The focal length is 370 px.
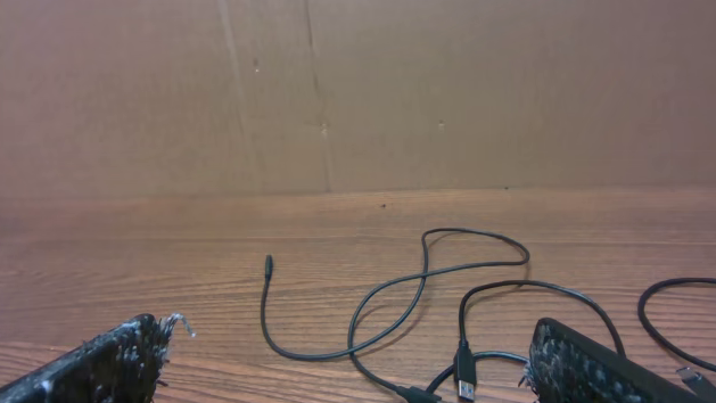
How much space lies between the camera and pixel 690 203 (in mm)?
502

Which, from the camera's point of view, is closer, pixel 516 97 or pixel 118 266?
pixel 118 266

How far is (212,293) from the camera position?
428mm

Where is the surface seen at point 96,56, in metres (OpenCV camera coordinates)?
(-0.462, -0.256, 0.637)

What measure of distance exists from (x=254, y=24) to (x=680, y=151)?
0.665 metres

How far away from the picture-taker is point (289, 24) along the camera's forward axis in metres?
0.561

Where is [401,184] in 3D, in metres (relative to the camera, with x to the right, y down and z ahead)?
(0.074, -0.028, 0.639)

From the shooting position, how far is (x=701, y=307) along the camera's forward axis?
333 millimetres

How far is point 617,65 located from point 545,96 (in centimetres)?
9.5

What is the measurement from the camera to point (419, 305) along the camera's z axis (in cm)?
37.4

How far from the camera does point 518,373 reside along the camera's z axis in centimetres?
29.2

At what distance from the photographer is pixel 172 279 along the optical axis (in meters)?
0.462

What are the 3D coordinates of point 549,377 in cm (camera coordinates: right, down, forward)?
(4.5, 4.1, 8.7)

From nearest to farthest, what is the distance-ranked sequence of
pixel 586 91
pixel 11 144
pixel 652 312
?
pixel 652 312
pixel 586 91
pixel 11 144

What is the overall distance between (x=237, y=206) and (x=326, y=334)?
366mm

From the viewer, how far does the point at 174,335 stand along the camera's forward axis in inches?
14.55

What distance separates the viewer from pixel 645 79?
0.511 m

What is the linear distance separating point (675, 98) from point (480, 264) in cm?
38.1

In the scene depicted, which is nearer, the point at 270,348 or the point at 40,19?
the point at 270,348

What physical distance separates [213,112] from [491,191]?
19.37 inches

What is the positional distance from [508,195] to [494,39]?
0.232 metres

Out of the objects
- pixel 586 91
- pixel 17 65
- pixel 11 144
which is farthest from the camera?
pixel 11 144

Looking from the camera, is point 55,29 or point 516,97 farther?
point 55,29
